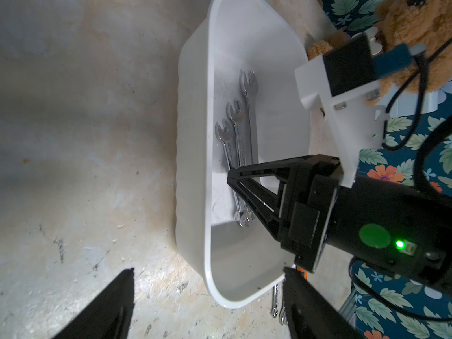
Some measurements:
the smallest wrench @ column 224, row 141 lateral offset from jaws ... Right: 0.4 inches
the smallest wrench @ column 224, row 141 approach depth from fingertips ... 5.9 inches
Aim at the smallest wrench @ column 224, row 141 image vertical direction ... Up
